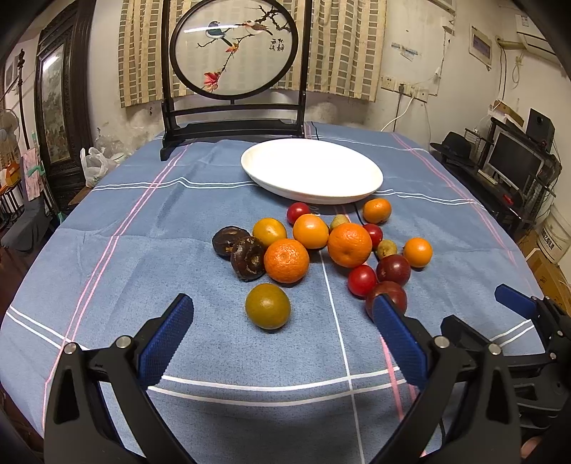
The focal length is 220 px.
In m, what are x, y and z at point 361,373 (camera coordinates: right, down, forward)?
(0.065, 0.115, 0.147)

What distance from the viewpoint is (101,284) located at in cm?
19.1

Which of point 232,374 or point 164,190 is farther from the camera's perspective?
point 164,190

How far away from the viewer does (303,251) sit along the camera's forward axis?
0.211 metres

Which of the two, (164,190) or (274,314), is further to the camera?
(164,190)

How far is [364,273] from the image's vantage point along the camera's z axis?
0.655 feet

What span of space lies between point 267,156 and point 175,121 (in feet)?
0.986

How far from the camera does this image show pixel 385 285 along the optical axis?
18.0 cm

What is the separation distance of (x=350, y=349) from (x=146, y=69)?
1.412 metres

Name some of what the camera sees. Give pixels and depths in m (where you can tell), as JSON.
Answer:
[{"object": "monitor", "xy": [513, 160]}, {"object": "greenish-yellow fruit", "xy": [267, 305], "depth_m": 0.165}, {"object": "round bird painting", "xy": [234, 46]}, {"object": "empty white plate", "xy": [310, 171], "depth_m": 0.403}]

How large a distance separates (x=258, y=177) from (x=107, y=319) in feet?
0.876

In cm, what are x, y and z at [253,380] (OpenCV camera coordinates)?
(-2.3, 11.4, 14.4)

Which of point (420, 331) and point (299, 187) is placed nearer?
point (420, 331)

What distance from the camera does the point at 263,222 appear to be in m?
0.243

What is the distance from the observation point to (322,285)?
0.220 metres

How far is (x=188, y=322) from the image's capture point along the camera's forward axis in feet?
0.325

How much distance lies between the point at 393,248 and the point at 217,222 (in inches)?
8.81

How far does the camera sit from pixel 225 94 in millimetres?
435
